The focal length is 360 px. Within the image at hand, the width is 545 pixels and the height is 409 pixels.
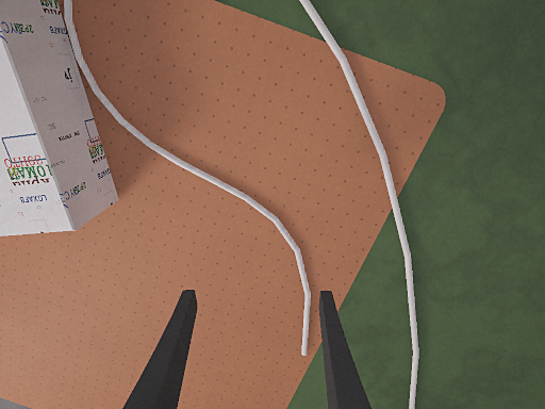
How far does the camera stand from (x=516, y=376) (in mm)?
213

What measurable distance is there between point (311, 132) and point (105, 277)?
153 millimetres

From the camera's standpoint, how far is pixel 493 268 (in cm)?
18.9

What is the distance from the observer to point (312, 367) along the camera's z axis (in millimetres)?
229

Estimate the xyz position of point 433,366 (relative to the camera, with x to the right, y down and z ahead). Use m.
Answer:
(0.098, 0.099, 0.217)

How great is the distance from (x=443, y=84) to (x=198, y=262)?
156 millimetres

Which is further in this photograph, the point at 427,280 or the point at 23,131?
the point at 427,280

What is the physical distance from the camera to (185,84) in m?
0.17

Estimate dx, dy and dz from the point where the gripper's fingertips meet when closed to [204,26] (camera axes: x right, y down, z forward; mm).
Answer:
(-24, -120, 9)

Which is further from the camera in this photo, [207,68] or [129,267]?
[129,267]

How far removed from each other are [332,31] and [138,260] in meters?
0.16

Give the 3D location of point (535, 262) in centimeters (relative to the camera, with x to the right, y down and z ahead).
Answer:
(13.6, 3.0, 18.5)

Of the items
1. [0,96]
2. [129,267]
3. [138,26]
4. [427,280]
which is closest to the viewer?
[0,96]

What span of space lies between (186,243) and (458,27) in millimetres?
169

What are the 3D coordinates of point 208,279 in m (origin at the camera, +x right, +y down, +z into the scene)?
(-0.038, 0.045, 0.212)

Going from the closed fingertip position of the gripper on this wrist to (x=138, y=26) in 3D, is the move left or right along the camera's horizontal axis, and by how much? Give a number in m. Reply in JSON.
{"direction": "left", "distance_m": 0.055}

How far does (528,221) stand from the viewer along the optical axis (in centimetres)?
17.7

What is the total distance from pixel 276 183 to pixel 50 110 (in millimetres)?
107

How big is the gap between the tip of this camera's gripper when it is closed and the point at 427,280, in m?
0.10

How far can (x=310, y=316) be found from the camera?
0.21 metres

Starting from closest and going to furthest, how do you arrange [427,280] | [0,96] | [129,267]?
[0,96], [427,280], [129,267]

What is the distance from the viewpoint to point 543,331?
0.654ft

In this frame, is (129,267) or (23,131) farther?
(129,267)

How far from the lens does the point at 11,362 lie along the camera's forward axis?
0.26 metres

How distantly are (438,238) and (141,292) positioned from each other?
17.6 centimetres

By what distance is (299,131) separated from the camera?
0.17 metres
